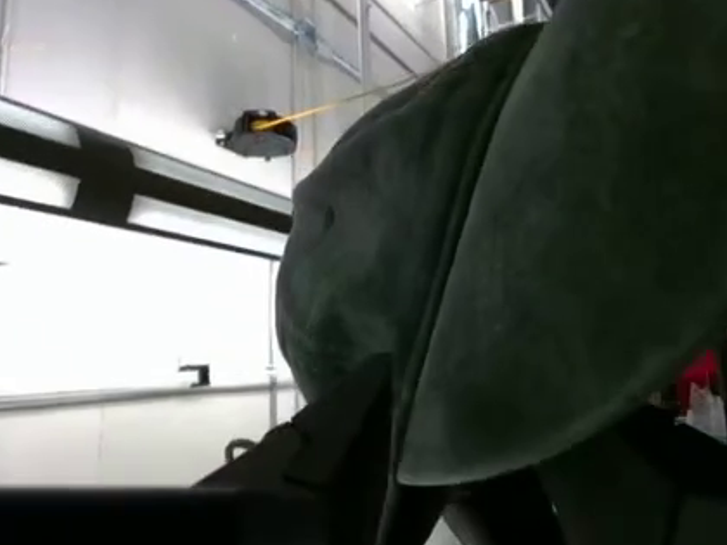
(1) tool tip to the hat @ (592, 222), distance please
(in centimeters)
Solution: 4.2 cm
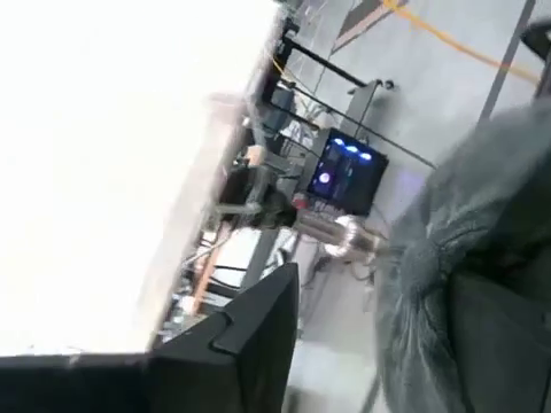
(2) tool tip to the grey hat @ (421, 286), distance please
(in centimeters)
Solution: 2.0 cm
